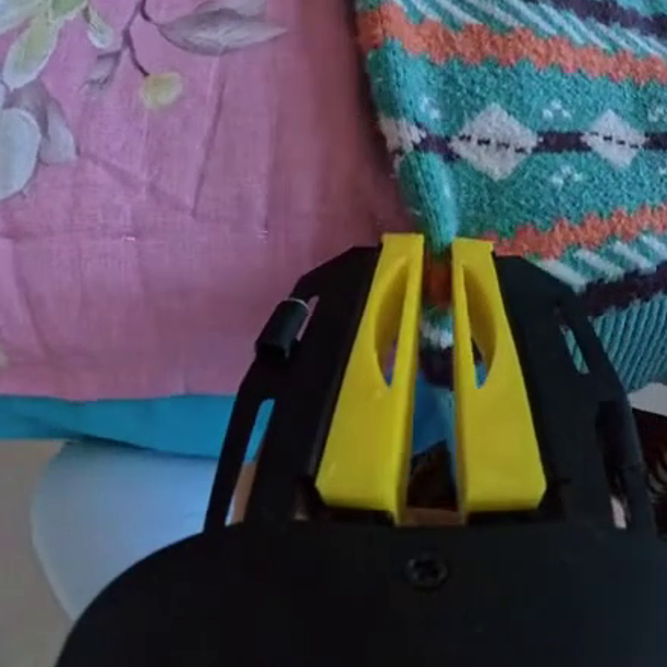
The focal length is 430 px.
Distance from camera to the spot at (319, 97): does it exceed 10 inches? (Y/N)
N.
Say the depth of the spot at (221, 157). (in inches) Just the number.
7.8
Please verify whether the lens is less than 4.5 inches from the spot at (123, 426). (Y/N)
N.
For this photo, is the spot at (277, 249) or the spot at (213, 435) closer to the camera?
spot at (277, 249)
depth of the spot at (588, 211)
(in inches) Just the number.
7.9
